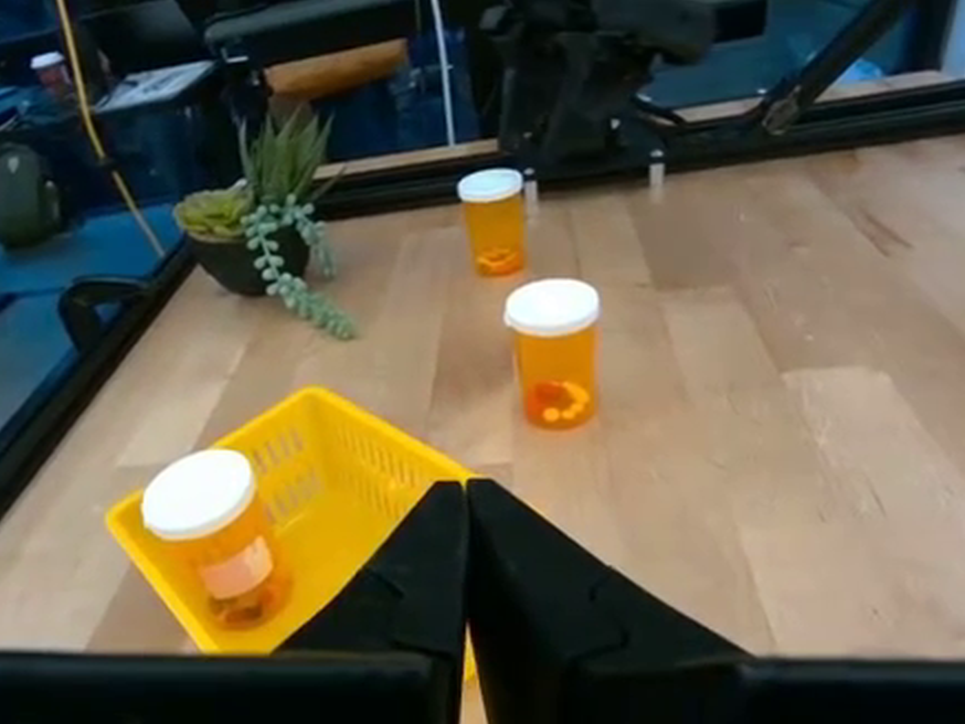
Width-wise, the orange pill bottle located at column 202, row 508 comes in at 3.9 cm.
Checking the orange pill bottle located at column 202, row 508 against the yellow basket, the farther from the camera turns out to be the yellow basket.
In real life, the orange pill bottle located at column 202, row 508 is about 7.5 cm long.
